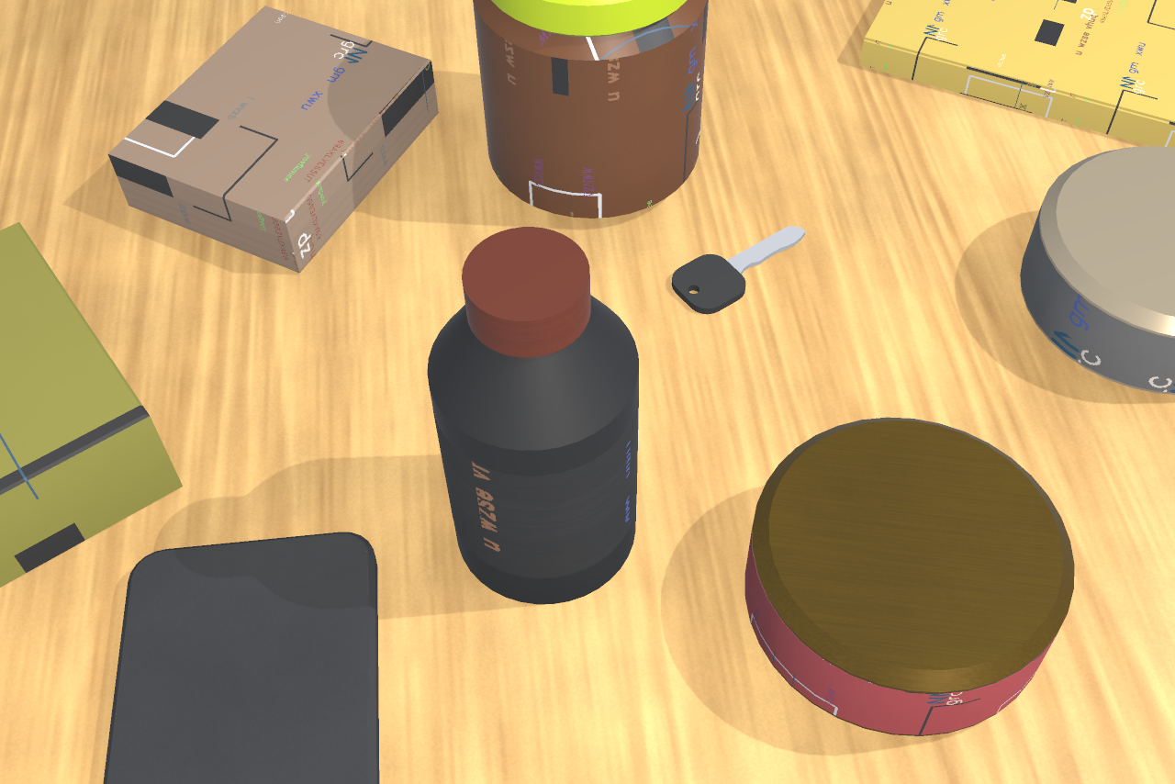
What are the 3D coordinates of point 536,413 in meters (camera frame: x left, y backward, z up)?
(0.012, -0.317, -0.005)

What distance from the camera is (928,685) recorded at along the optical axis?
33.0 centimetres

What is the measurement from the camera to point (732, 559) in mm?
389

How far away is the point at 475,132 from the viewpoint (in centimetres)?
50.5

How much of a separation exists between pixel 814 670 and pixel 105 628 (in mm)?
200

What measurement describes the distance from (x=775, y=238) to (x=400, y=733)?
0.706 ft

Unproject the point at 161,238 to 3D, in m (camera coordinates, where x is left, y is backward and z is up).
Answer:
(0.152, -0.474, 0.055)

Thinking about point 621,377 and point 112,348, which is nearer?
point 621,377

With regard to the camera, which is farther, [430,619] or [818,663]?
[430,619]

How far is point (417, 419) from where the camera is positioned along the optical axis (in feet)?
1.39

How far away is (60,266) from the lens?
46.6 cm

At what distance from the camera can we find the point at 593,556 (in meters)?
0.37

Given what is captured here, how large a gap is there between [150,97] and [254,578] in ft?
0.77

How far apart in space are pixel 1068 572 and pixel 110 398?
269 millimetres

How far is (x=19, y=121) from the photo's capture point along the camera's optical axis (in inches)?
20.22

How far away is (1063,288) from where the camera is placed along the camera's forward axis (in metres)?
0.42

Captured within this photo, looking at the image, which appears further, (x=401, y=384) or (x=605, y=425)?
(x=401, y=384)
